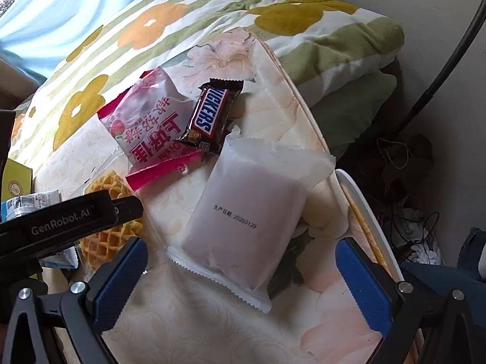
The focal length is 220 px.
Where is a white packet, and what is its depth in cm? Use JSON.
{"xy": [243, 222], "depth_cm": 12.8}
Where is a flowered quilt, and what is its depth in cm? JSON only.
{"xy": [327, 42], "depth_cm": 35.1}
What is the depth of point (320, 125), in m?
0.45
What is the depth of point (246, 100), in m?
0.20
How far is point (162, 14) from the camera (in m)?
0.62
